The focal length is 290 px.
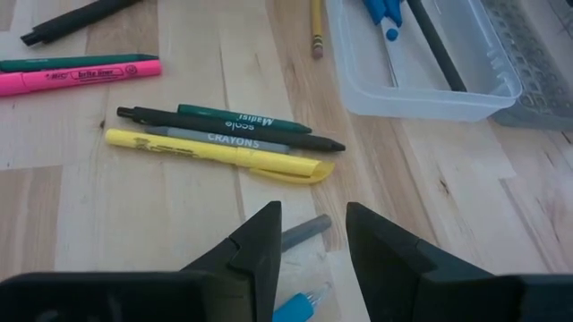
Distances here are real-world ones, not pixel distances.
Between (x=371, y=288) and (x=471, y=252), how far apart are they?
150 millimetres

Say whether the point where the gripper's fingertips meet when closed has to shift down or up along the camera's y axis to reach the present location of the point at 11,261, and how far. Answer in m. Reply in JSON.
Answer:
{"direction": "down", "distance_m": 0.028}

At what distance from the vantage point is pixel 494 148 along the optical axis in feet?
0.784

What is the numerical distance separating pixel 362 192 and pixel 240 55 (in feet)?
0.447

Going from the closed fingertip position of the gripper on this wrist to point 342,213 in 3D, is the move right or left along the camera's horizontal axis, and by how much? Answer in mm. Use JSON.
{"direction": "right", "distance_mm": 24}

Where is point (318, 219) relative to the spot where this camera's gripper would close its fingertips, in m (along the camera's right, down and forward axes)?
(0.008, 0.016, 0.067)

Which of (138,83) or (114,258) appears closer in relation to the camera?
(114,258)

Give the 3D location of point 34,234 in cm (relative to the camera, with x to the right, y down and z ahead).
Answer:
(-12.7, 3.6, 14.4)

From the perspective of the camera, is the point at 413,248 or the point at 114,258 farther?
the point at 114,258

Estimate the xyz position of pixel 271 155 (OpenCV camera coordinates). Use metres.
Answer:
(-0.010, -0.005, 0.180)

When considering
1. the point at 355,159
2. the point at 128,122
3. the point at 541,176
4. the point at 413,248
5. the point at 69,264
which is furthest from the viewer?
the point at 541,176

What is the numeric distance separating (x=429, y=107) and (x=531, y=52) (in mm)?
199

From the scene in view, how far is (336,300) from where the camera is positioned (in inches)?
6.36

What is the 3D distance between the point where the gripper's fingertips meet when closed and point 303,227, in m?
0.066

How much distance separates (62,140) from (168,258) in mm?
93

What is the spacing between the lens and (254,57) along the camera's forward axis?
0.224 m

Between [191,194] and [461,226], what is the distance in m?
0.181

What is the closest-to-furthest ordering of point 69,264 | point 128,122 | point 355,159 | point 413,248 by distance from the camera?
1. point 413,248
2. point 69,264
3. point 128,122
4. point 355,159

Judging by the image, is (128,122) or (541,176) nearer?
(128,122)

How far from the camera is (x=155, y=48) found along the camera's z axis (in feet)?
0.680

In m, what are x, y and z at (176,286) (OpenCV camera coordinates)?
(-0.014, 0.015, 0.035)

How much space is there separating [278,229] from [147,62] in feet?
0.528

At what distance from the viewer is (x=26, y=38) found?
181 millimetres

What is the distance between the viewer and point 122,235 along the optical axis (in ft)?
0.499

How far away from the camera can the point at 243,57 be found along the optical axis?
22.1cm

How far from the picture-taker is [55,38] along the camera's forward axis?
0.628 feet

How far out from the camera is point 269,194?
17.9 centimetres
